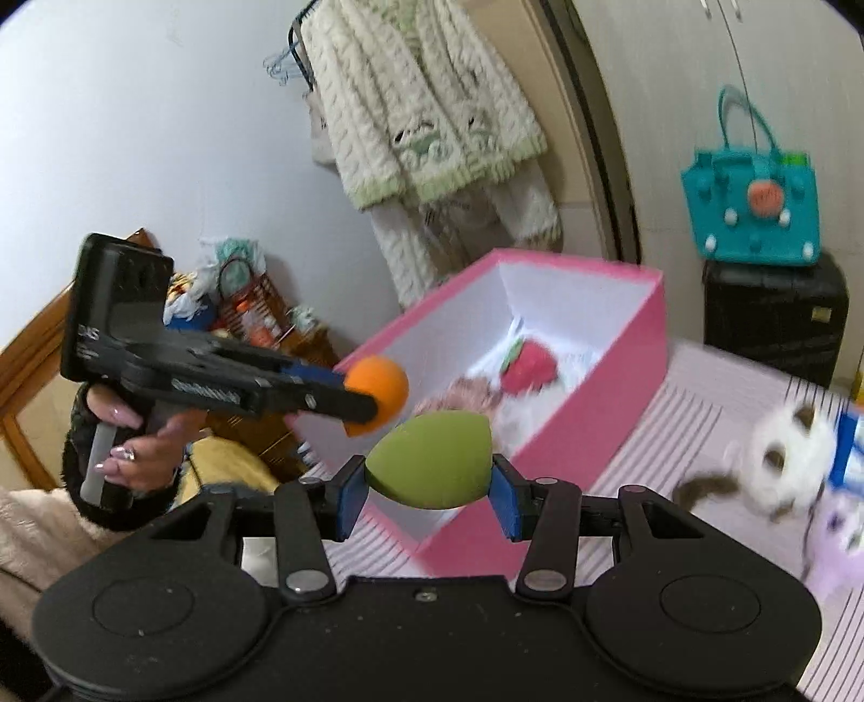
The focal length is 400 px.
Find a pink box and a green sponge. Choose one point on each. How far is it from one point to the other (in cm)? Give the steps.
Pink box: at (610, 308), depth ≈ 34.3 cm
Green sponge: at (433, 461), depth ≈ 13.6 cm
Offset across the image ≈ 19.2 cm
Depth offset = 34.3 − 13.6 = 20.7 cm
Total distance = √(offset across the image² + depth offset²) = √(19.2² + 20.7²) = 28.2 cm
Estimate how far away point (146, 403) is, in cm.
20.7
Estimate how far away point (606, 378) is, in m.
0.255
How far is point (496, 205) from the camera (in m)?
1.134
